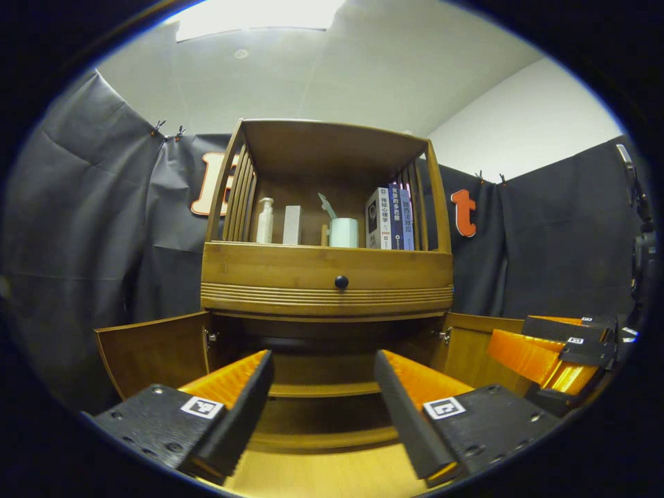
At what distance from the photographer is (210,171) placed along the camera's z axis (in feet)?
2.636

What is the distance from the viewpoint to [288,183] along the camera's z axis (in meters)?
0.829

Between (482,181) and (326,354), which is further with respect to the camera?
(482,181)

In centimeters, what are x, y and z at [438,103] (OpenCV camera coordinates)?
(90.2, -138.4, 130.6)

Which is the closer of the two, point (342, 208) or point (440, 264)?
point (440, 264)

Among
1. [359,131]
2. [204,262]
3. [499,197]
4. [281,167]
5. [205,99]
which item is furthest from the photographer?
[205,99]

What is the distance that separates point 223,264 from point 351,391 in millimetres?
417

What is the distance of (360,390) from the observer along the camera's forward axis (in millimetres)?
406

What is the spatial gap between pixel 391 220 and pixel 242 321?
1.980 feet

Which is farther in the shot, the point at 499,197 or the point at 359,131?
the point at 499,197

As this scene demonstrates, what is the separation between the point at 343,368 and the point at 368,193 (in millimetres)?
727

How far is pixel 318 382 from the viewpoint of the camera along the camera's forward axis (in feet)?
1.495

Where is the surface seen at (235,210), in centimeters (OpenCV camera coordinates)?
(-29.2, -13.3, 61.7)

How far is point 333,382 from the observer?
0.457 m

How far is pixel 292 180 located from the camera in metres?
0.832

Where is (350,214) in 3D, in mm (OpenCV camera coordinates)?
(71, -154, 845)

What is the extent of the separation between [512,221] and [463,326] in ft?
3.290

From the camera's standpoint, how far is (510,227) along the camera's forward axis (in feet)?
3.070

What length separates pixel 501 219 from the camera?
994 millimetres

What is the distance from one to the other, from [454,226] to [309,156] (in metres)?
0.742

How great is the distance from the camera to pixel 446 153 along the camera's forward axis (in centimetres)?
143.5

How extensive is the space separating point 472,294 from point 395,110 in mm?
1711

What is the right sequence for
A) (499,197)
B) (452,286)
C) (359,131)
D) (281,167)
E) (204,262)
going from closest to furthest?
(204,262)
(452,286)
(359,131)
(281,167)
(499,197)
